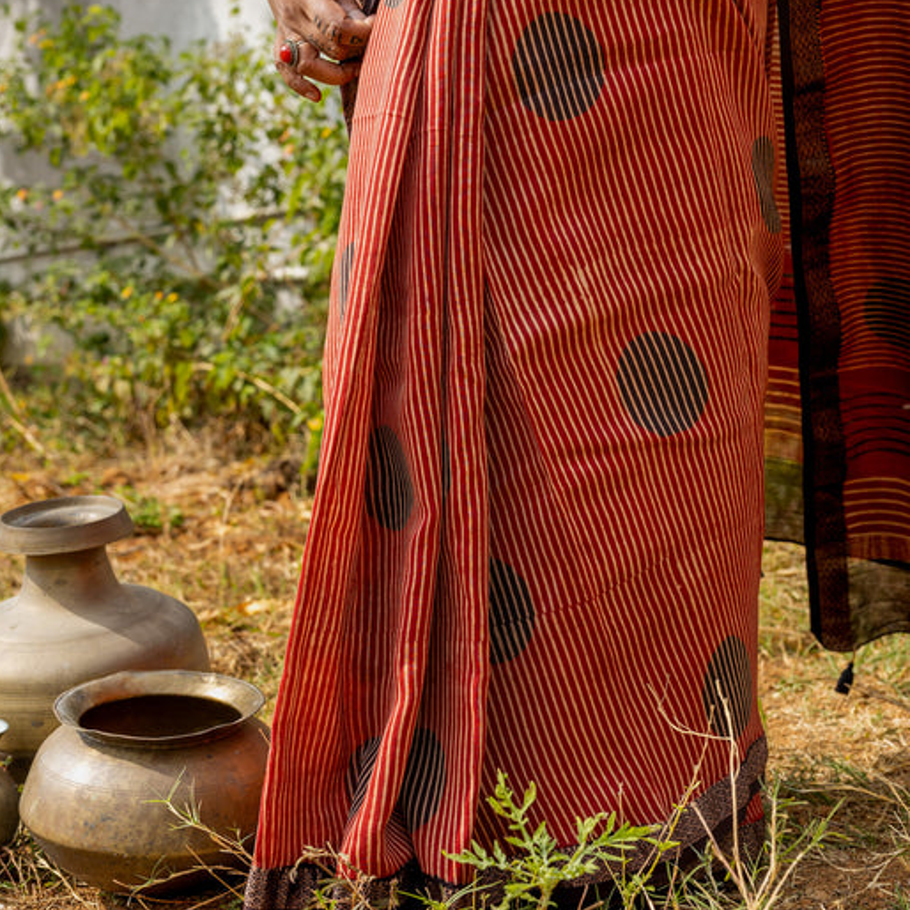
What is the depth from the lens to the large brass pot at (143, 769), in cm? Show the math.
Edge pixels: (22, 788), (262, 788)
Actual size across the view ≈ 29.8 cm
Size in the image = 262 - 22 = 240 px
Focal length ≈ 1390 px
Depth = focal length · actual size / size in the image = 1390 · 29.8 / 240 = 172.6 cm
